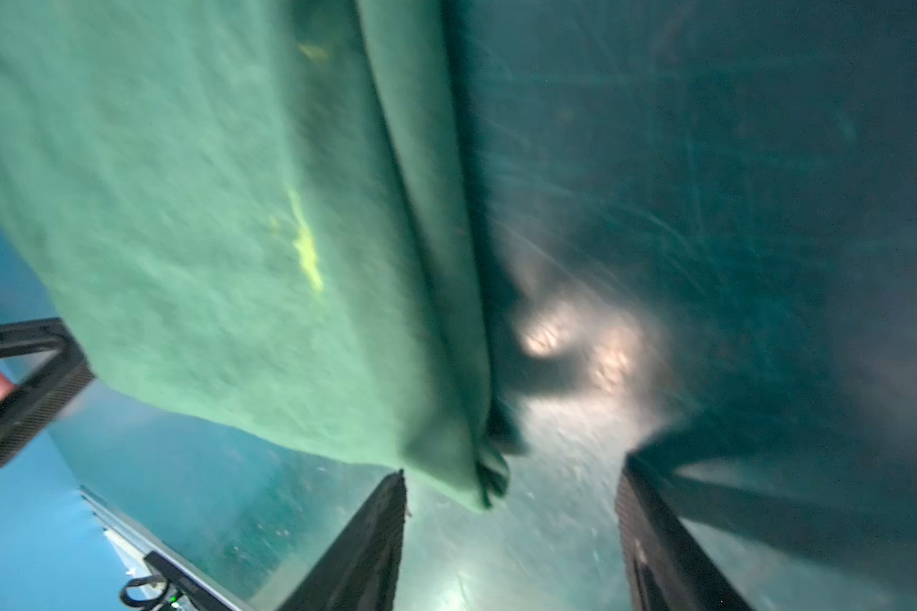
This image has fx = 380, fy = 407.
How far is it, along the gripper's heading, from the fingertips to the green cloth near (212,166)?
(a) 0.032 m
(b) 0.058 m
a
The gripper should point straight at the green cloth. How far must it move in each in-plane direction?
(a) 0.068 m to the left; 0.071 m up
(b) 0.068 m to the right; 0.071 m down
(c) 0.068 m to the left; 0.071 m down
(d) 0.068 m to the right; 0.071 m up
a
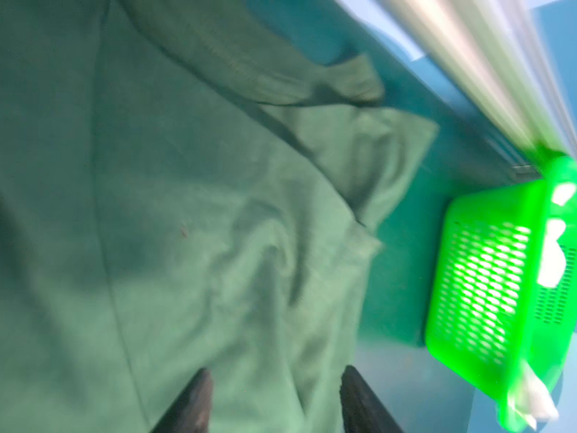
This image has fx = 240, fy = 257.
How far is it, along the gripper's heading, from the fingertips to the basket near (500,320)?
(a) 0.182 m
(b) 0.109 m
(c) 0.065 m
b
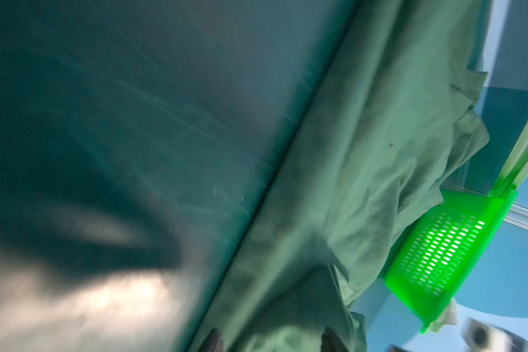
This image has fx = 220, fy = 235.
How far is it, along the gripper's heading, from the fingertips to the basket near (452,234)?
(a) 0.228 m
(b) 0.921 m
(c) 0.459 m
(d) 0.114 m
a
